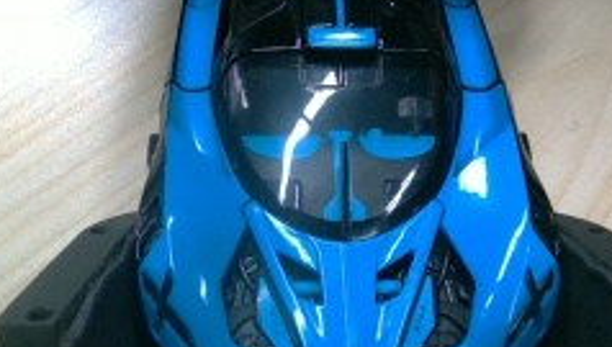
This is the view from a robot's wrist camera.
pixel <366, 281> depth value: 7.8 cm.
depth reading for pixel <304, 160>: 8.5 cm.
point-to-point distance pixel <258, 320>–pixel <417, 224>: 2.7 cm.
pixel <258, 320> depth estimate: 7.7 cm.
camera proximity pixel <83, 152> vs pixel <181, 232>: Pixel <181, 232>.
